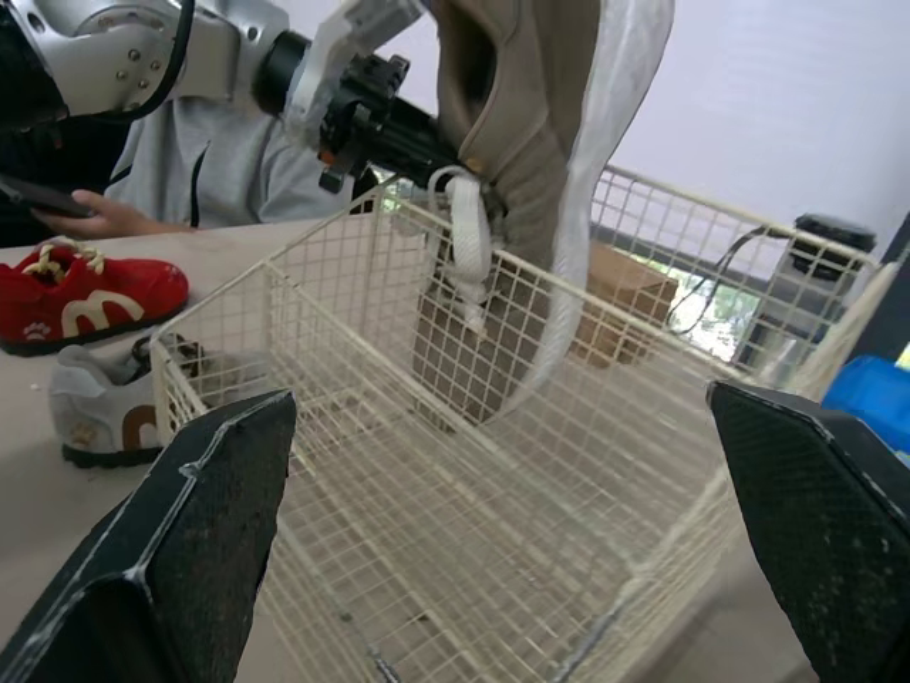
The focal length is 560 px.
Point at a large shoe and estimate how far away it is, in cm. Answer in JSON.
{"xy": [545, 78], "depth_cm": 22.2}
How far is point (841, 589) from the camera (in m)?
0.066
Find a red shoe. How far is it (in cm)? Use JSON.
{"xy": [67, 295], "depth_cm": 43.1}
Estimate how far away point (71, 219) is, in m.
0.785
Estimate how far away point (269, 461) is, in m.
0.088
